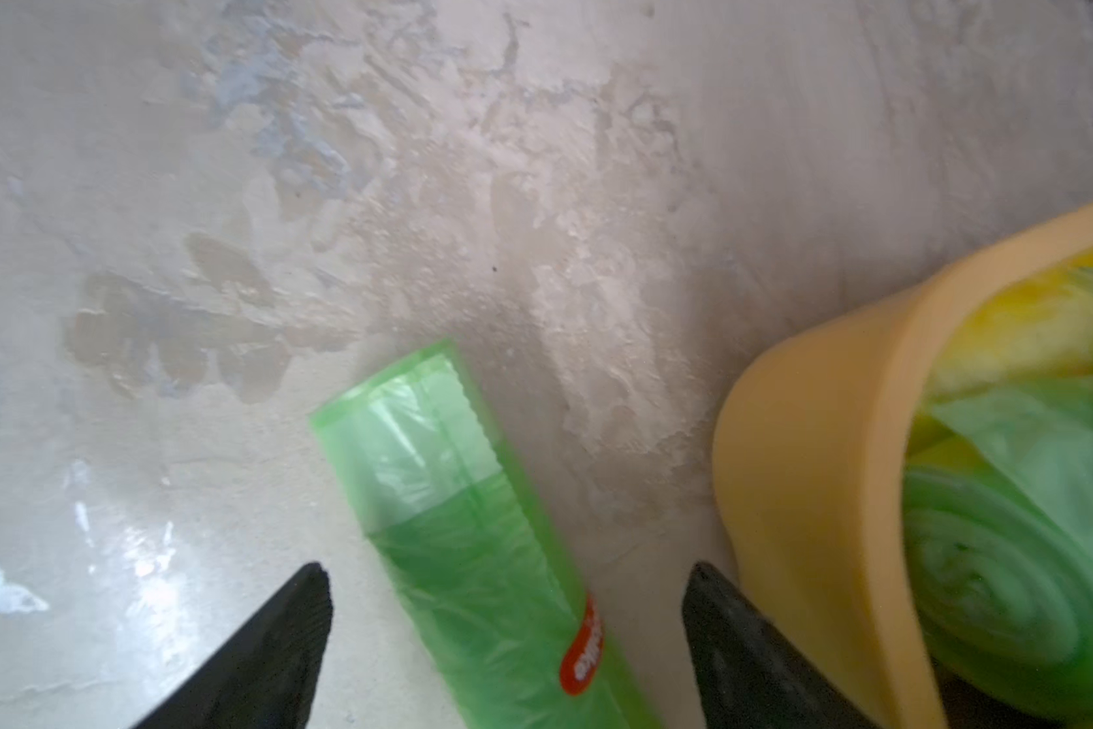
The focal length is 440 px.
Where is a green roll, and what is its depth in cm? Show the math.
Pixel: (463, 538)
Edge pixels: (411, 619), (558, 539)
Size in pixels = sqrt((558 - 411)^2 + (619 - 539)^2) = 167 px
Actual size ≈ 4.1 cm
Depth = focal length * actual size / size in pixels = 440 * 4.1 / 167 = 10.8 cm
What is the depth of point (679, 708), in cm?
14.5
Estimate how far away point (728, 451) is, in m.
0.140
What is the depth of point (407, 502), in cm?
10.7
